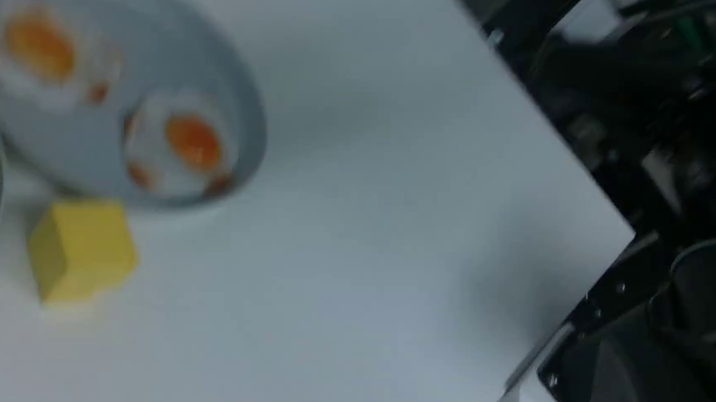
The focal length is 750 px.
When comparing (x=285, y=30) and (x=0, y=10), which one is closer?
(x=0, y=10)

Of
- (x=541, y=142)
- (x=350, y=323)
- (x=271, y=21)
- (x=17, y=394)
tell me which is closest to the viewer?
(x=17, y=394)

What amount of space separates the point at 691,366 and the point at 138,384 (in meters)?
0.317

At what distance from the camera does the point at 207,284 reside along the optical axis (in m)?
0.431

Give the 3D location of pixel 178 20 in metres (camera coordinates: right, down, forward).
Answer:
(-0.125, -0.126, 0.525)

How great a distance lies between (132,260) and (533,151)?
1.735ft

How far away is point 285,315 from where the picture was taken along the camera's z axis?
0.455 m

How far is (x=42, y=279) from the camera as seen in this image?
360 mm

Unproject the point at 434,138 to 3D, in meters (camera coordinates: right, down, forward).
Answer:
(0.070, -0.057, 0.682)

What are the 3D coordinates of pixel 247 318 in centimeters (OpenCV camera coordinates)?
(-6.4, 6.8, 43.6)

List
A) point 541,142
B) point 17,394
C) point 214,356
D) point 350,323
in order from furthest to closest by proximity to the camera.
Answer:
point 541,142
point 350,323
point 214,356
point 17,394

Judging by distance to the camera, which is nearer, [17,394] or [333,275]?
[17,394]

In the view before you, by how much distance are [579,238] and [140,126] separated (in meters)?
0.465

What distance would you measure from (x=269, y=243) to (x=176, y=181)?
72 millimetres

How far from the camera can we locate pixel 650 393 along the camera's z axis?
0.097 m

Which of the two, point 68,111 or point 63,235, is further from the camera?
point 68,111

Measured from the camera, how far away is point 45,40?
440 mm

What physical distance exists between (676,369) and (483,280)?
50.6 centimetres

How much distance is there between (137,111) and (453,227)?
0.277 metres

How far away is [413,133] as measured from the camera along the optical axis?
663 mm

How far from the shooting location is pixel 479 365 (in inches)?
21.32

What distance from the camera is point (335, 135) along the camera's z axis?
1.928 ft

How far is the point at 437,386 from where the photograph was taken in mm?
501
